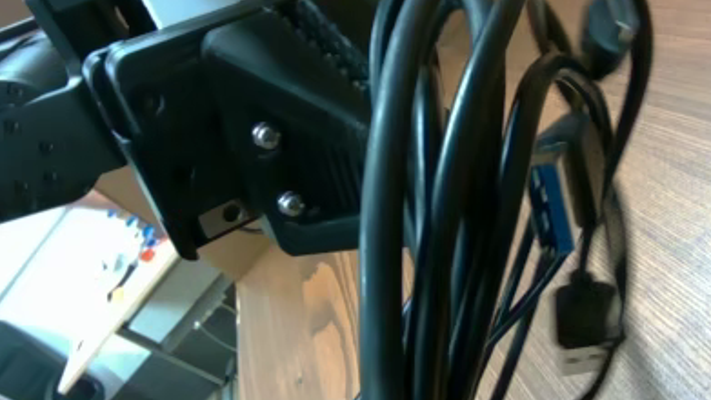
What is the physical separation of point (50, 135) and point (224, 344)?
2.592 m

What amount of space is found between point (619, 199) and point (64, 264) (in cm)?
258.2

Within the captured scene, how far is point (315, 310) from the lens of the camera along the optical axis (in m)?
0.720

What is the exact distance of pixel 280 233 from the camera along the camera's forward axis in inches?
6.75

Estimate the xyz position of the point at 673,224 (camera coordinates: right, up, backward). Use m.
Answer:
(0.214, -0.016, -0.377)

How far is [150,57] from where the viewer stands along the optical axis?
15.2 cm

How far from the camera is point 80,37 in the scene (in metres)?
0.233

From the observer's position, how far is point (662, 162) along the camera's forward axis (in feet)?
1.374

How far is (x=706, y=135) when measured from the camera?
0.400 meters

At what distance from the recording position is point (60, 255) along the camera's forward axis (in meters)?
2.561

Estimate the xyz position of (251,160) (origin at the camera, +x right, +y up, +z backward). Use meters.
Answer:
(-0.027, 0.010, -0.164)

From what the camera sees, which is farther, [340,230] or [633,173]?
[633,173]

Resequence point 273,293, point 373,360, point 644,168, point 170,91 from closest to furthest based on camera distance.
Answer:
point 373,360, point 170,91, point 644,168, point 273,293

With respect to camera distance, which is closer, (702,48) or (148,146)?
(148,146)

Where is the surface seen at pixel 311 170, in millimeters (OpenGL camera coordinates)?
(-11, 8, -162)

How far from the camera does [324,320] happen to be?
687 mm

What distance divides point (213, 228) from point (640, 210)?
33.3 cm

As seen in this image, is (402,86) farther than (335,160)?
No

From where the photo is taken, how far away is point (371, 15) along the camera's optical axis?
0.153 meters

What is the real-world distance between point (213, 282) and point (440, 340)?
2615 mm

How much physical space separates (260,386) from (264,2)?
628 millimetres

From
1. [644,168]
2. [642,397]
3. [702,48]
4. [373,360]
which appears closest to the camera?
[373,360]

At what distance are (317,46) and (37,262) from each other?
9.053ft
